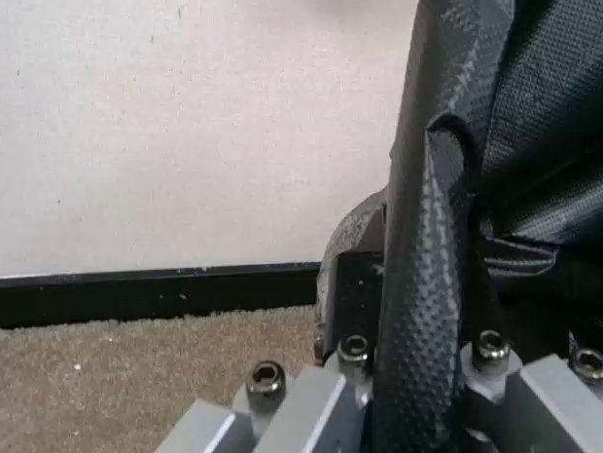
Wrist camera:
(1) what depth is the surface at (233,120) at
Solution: Estimated at 19.7 inches.
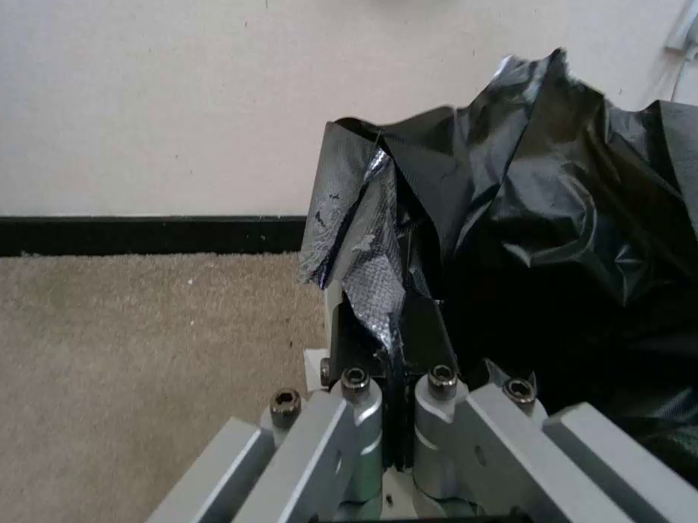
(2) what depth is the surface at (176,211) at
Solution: Estimated at 21.8 inches.
